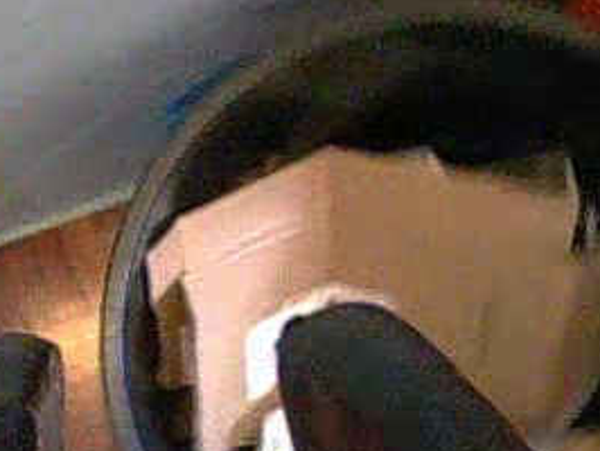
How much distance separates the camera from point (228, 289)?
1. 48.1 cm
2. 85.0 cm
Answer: 1
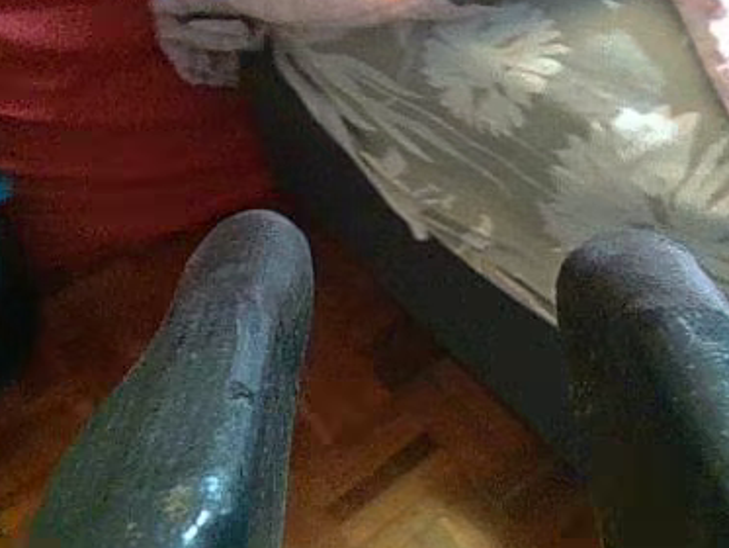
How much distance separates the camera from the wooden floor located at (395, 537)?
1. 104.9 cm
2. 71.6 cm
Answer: 2
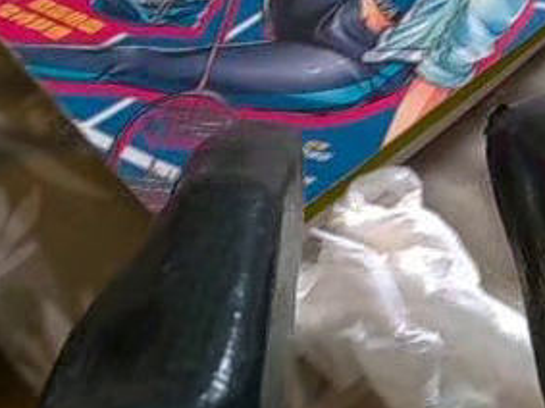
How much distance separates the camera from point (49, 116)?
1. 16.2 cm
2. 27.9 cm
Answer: 2
